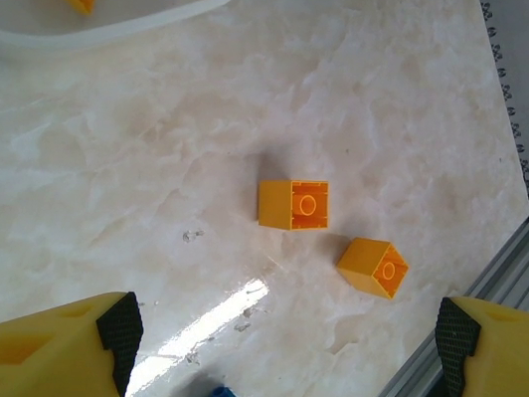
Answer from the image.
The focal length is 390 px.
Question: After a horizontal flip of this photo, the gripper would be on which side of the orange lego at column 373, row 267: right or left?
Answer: right

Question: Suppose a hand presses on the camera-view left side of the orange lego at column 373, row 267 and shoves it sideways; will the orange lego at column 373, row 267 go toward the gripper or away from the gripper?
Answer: away from the gripper

